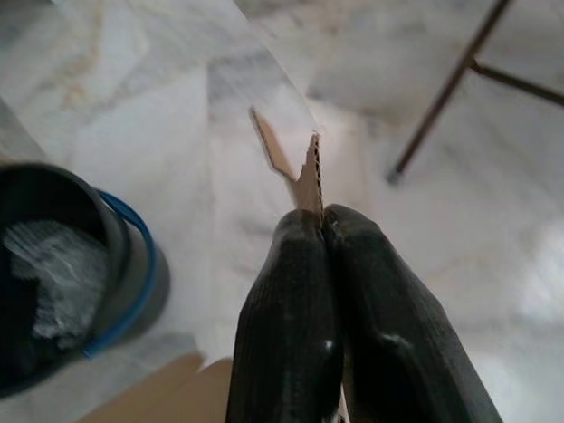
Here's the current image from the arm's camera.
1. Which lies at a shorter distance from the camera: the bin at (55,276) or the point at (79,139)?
bin at (55,276)
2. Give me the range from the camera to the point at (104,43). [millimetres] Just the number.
871
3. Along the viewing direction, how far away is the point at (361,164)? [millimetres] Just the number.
749
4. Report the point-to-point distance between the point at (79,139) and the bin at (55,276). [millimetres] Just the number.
398
